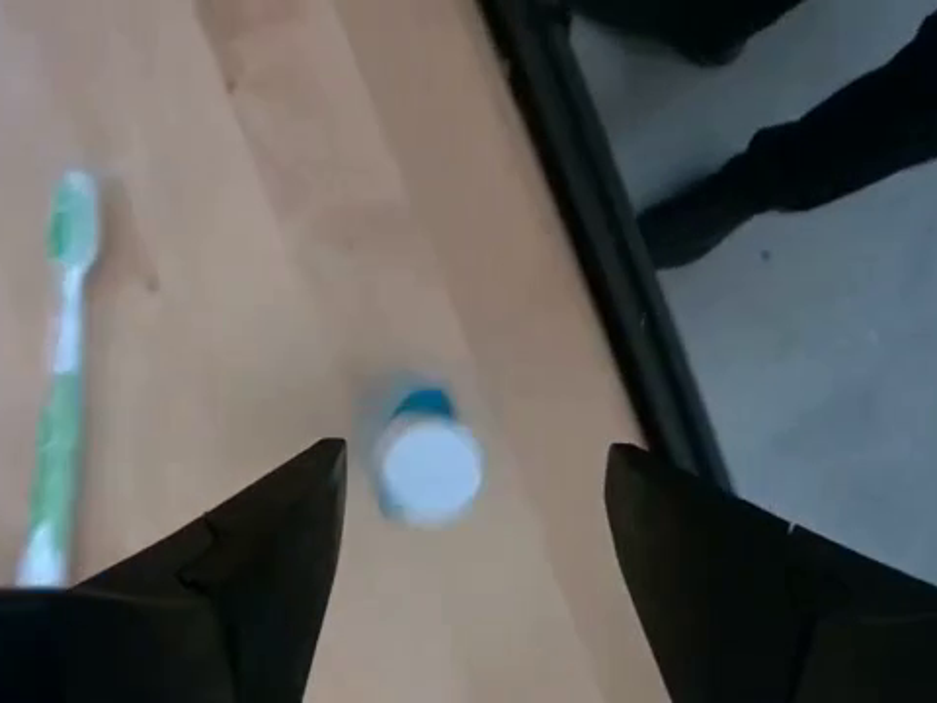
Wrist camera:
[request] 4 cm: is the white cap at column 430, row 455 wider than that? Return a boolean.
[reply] False
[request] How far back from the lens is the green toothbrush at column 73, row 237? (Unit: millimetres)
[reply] The camera is 204 mm from the green toothbrush at column 73, row 237.
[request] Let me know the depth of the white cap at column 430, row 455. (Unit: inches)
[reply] Close to 6 in.
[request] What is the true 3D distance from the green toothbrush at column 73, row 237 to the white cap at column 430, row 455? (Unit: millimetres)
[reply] 145 mm or so.
